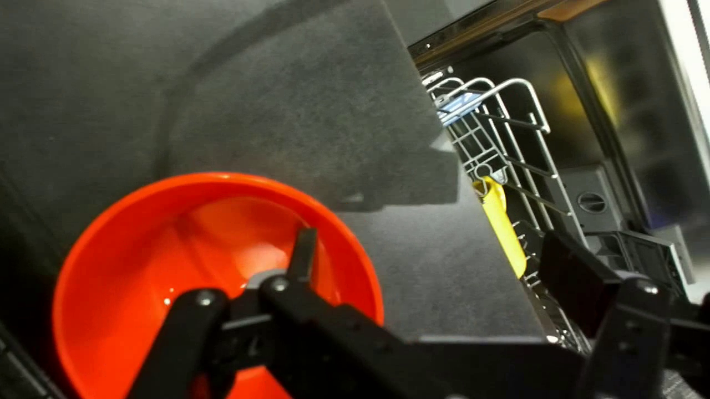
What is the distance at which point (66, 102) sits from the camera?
0.621 feet

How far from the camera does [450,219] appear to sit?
22.4cm

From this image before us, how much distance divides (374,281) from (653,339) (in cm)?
10.8

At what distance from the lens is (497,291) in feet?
0.784

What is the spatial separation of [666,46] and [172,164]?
1.566 feet

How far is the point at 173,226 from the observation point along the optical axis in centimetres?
20.3

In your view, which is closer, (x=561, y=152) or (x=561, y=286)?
(x=561, y=286)

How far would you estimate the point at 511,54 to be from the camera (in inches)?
20.65

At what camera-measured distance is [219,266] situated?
0.215 m

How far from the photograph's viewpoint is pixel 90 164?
0.197 metres

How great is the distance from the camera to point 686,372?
0.371 ft

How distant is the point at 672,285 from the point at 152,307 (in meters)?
0.606

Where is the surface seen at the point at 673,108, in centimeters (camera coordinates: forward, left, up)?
(44.0, -34.3, 9.8)

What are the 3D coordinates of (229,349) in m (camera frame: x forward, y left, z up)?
(0.108, 0.033, -0.040)

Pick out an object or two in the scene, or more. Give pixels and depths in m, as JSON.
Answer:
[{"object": "dark countertop", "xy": [355, 139], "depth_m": 0.207}, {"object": "red bowl", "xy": [133, 260], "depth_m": 0.200}]

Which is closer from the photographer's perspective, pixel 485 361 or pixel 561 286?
pixel 485 361

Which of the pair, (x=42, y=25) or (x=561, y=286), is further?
(x=42, y=25)

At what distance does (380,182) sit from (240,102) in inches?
3.18
